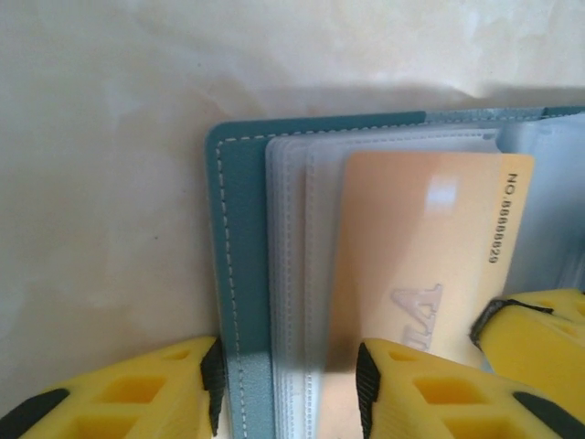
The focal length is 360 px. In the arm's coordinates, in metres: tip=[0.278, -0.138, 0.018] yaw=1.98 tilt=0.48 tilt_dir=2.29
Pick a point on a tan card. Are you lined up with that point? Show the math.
Tan card: pixel (411, 247)
Spot straight below the gripper: (289, 353)
Error right in the picture ≈ 0.028 m
Error up in the picture ≈ 0.029 m
Picture right, in the arm's axes = (cos(yaw), sin(yaw)) = (cos(1.98), sin(1.98)) = (-0.398, 0.917)
Picture up, in the arm's axes = (-sin(yaw), cos(yaw)) = (-0.917, -0.398)
Move = error right × picture right + error up × picture up = 0.028 × (-0.398, 0.917) + 0.029 × (-0.917, -0.398) = (-0.038, 0.014) m
New position = tip + move = (0.278, -0.138) + (-0.038, 0.014) = (0.240, -0.124) m
Length of the move = √((-0.038)² + 0.014²) = 0.040 m
Lined up (within 0.02 m)? 0.040 ≥ 0.02, so no
